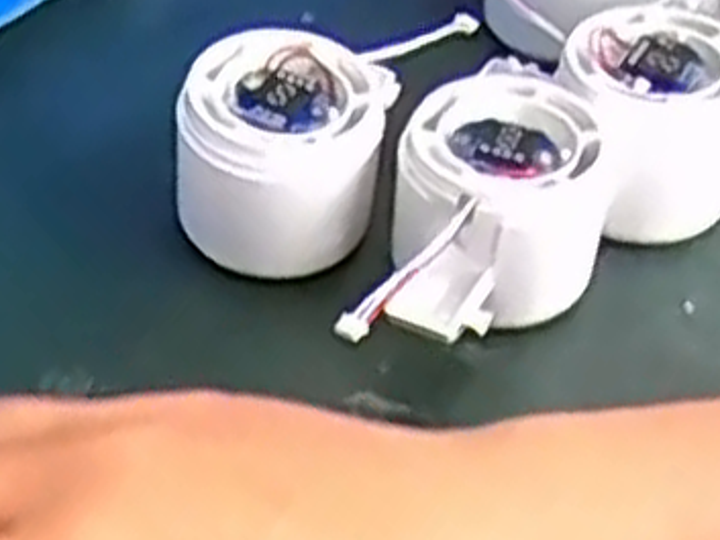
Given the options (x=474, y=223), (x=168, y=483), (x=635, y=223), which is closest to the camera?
(x=168, y=483)

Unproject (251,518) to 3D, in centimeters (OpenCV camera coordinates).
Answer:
(-2.0, 4.5, 25.9)

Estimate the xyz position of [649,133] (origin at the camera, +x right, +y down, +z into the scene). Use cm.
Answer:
(8.1, -3.8, 41.6)

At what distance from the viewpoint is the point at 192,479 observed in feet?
0.867

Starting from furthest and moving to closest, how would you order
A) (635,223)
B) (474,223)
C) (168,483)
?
(635,223) > (474,223) > (168,483)

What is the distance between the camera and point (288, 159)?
396 millimetres

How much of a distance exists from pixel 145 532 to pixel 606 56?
0.243 metres

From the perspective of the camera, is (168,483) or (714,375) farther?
(714,375)

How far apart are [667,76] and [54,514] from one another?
0.804ft

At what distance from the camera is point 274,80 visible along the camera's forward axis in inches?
16.33

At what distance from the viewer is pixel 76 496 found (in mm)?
263

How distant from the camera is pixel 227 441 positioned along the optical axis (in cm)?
27.4

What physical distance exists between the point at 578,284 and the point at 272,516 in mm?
177

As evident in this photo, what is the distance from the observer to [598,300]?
16.60 inches

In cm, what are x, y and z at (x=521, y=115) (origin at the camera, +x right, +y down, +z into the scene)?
(4.5, -4.3, 41.0)

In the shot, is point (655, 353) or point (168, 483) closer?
point (168, 483)

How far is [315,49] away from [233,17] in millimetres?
124

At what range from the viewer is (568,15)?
0.501m

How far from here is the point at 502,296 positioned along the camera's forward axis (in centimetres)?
40.2

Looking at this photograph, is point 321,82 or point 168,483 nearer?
point 168,483

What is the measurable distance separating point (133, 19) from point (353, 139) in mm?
160

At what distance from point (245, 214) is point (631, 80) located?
4.63 inches

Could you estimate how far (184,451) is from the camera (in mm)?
271
